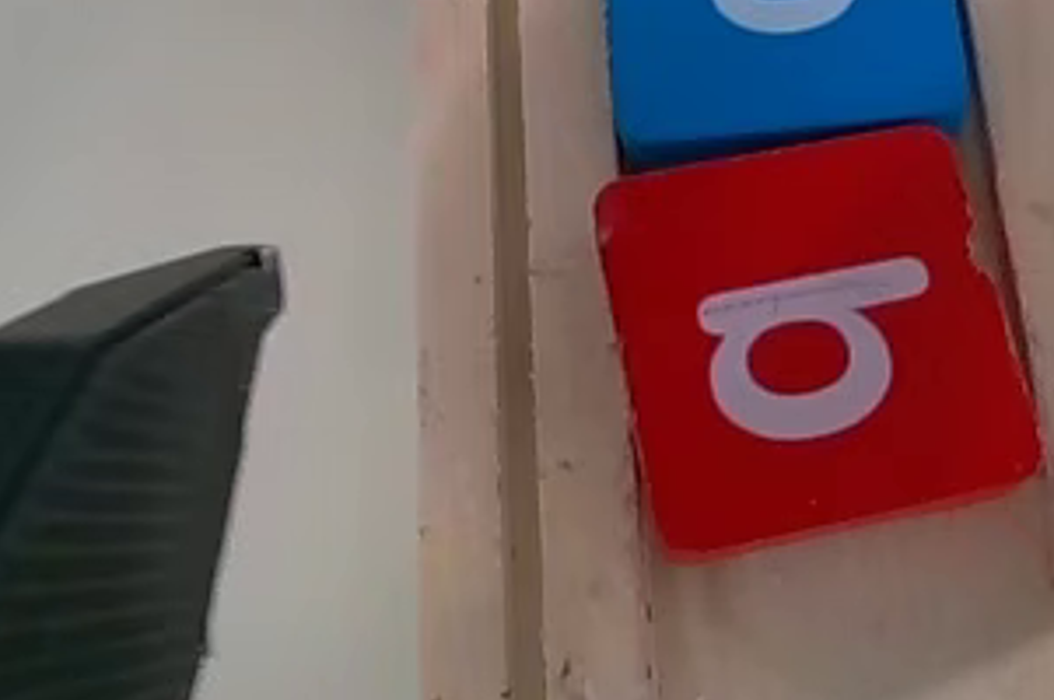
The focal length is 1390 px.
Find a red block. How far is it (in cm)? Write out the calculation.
Position in the image: (821, 369)
Endpoints: (776, 153), (854, 519)
Apparent size = sqrt((854 - 776)**2 + (519 - 153)**2) = 374 px
Real size ~ 3.1 cm
Distance = focal length * real size / apparent size = 1390 * 3.1 / 374 = 11.5 cm
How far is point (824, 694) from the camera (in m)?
0.110
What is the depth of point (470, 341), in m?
0.122
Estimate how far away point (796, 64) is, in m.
0.124
